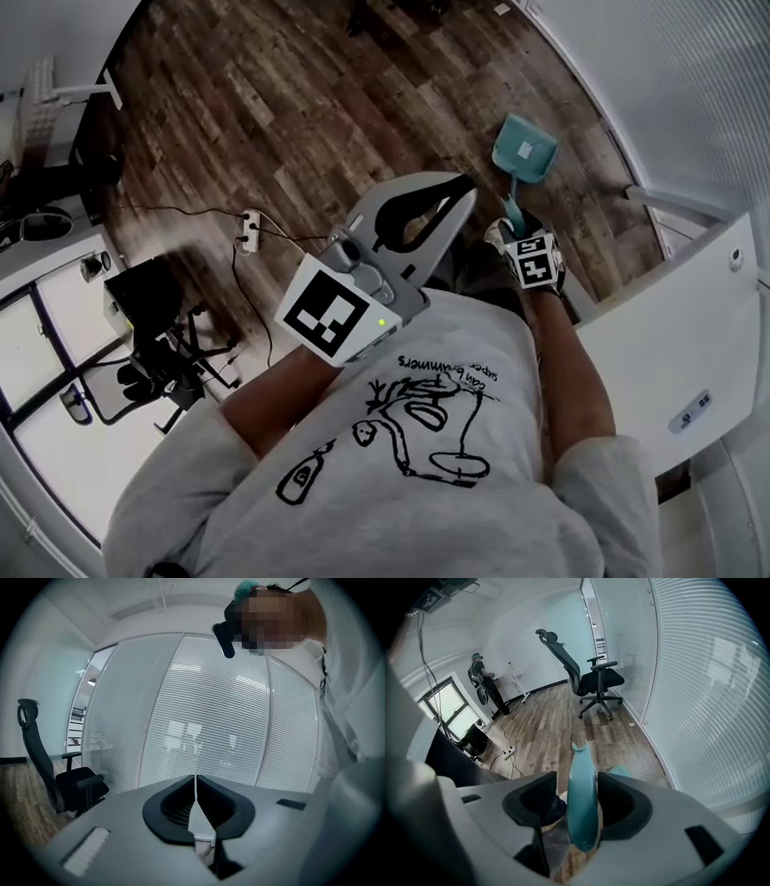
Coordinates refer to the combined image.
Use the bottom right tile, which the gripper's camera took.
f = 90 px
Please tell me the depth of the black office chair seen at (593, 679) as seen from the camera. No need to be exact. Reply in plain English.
About 93 cm.
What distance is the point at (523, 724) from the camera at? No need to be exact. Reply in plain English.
I'd say 152 cm.
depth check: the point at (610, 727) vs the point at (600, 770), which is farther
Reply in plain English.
The point at (610, 727) is the farther one.
